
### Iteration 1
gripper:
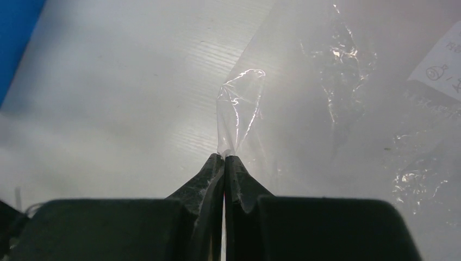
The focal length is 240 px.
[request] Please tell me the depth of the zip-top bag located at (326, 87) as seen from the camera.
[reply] 23.8 cm

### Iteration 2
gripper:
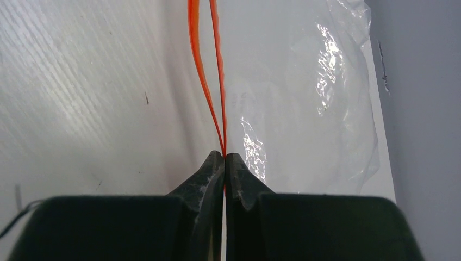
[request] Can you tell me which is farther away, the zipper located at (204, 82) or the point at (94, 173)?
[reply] The zipper located at (204, 82)
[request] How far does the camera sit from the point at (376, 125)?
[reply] 42.6 cm
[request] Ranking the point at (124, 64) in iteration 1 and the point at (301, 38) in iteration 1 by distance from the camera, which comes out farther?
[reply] The point at (124, 64) in iteration 1

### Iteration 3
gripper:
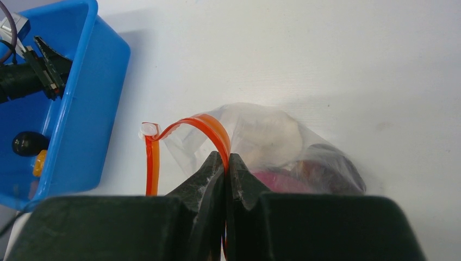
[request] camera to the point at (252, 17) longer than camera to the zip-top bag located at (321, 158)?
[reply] Yes
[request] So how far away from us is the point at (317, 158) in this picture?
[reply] 32.3 cm
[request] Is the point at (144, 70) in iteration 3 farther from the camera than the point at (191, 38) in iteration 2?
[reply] Yes
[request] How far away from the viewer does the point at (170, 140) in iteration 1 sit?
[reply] 30.4 cm
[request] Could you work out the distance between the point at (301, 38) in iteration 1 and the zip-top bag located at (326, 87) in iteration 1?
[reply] 5.6 cm
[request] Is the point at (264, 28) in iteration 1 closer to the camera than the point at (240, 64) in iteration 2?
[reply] No
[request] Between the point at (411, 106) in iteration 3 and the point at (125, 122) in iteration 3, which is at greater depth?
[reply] The point at (125, 122) in iteration 3
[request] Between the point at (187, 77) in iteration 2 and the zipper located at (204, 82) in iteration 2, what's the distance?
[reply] 1.5 cm
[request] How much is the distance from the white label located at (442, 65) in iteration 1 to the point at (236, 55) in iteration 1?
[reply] 19.7 cm
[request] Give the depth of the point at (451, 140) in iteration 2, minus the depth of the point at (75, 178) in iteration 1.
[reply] 6.3 cm
